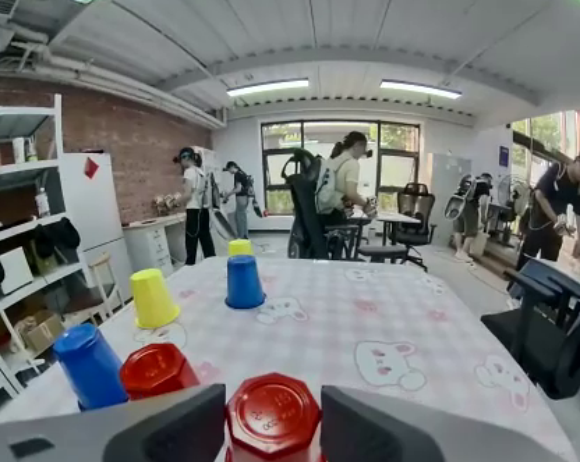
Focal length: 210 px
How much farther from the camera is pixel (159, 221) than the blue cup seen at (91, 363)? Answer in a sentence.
Along the depth axis, pixel (159, 221) lies beyond the blue cup seen at (91, 363) by 2.33 m.

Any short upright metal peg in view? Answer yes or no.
no

